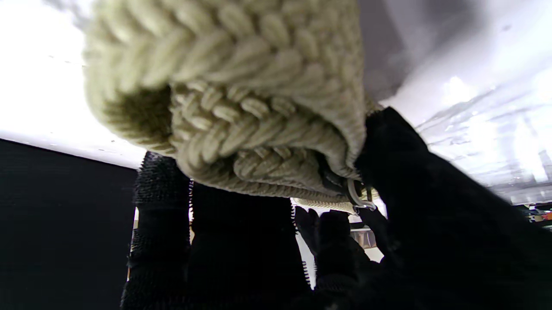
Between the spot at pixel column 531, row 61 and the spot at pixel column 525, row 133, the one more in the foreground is the spot at pixel column 531, row 61.
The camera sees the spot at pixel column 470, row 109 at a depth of 12 cm.
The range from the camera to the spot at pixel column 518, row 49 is 8 cm.
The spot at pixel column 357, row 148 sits 7 cm from the camera.
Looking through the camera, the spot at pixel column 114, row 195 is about 16 cm away.
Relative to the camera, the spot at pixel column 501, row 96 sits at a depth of 11 cm.
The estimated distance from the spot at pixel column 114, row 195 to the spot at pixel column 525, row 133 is 27 cm.
